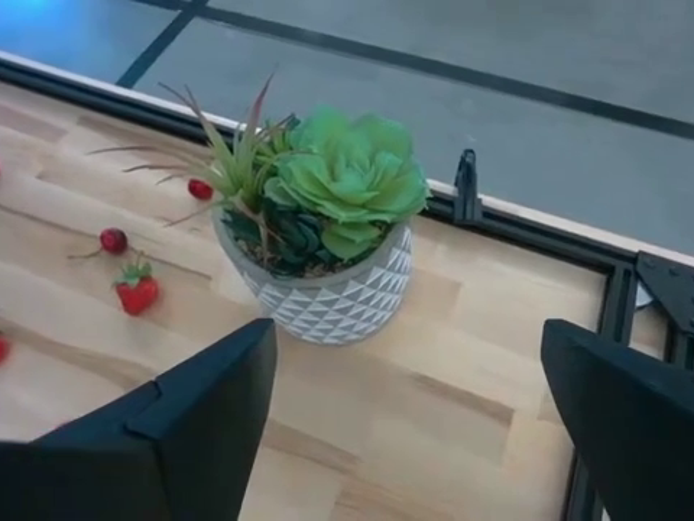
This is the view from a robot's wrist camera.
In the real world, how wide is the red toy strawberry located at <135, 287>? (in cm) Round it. 3 cm
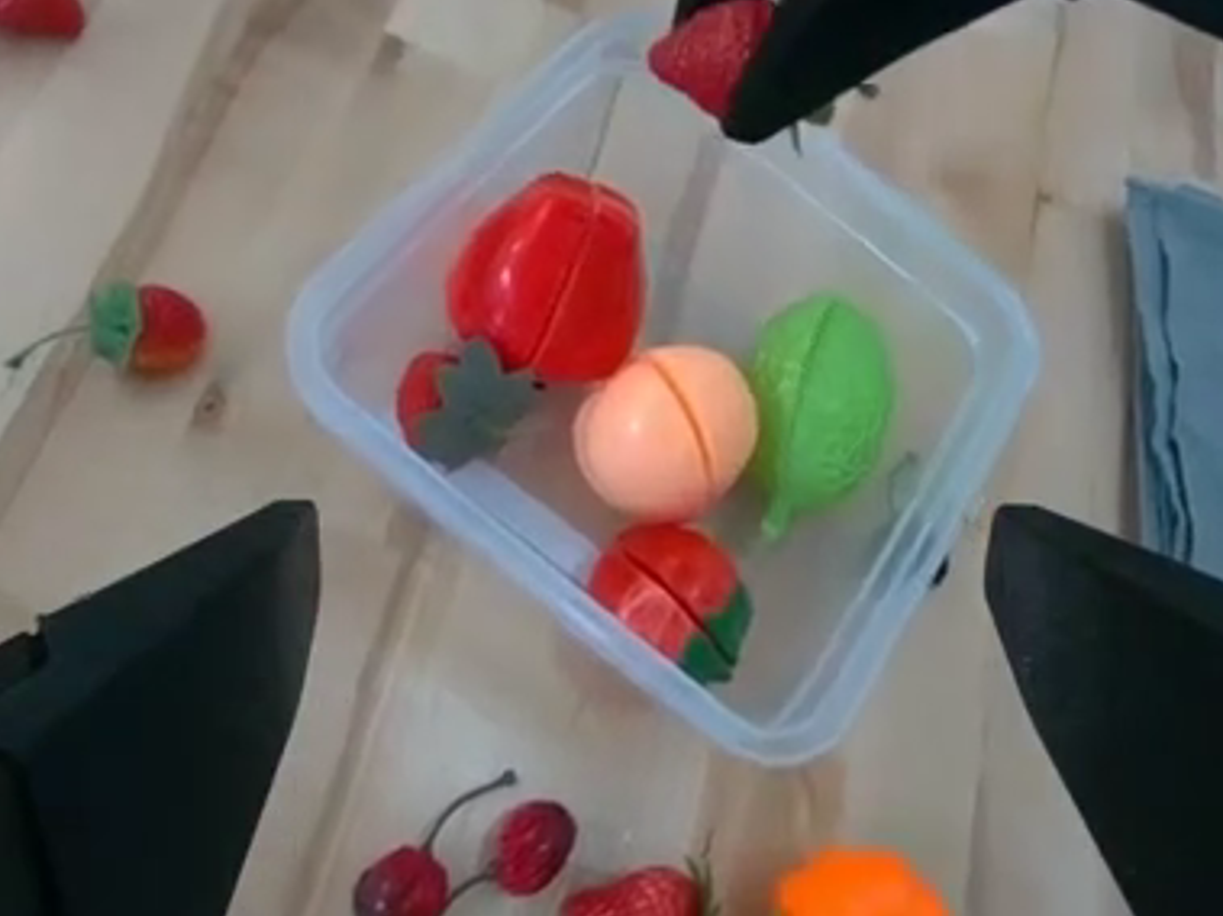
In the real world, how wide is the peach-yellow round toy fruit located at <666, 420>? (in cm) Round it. 5 cm
